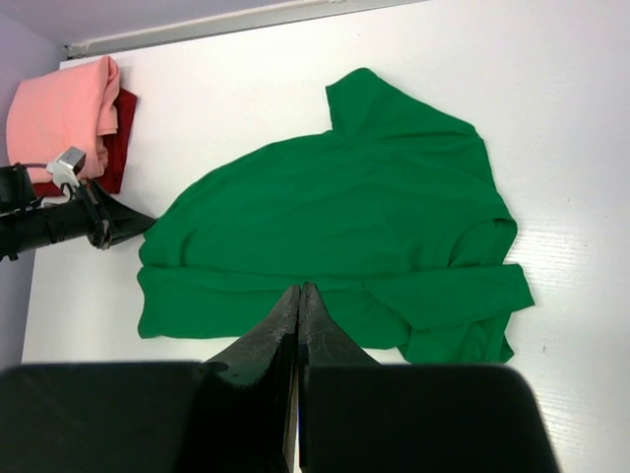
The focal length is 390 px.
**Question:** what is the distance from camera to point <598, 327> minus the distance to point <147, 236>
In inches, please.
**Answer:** -8.3 in

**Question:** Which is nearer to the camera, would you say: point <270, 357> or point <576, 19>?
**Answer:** Point <270, 357>

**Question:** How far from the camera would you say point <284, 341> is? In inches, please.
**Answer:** 3.5 in

